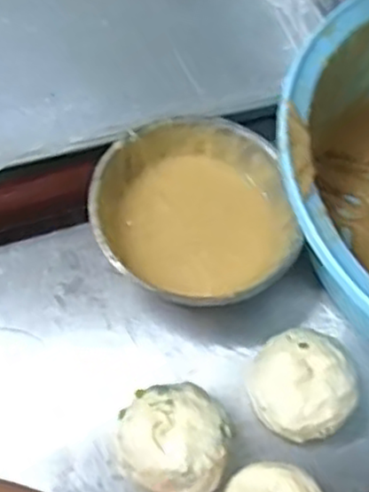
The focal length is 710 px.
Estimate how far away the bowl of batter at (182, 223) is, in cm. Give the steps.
Opposite edges: (88, 216), (294, 216)
True size ≈ 17.2 cm
Size in pixels = 294 - 88 = 206 px
Distance from the camera = focal length × true size / size in pixels = 710 × 17.2 / 206 = 59.3 cm
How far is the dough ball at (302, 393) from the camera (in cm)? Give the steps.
Opposite edges: (302, 328), (302, 444)
True size ≈ 8.8 cm
Size in pixels = 444 - 328 = 116 px
Distance from the camera = focal length × true size / size in pixels = 710 × 8.8 / 116 = 53.9 cm
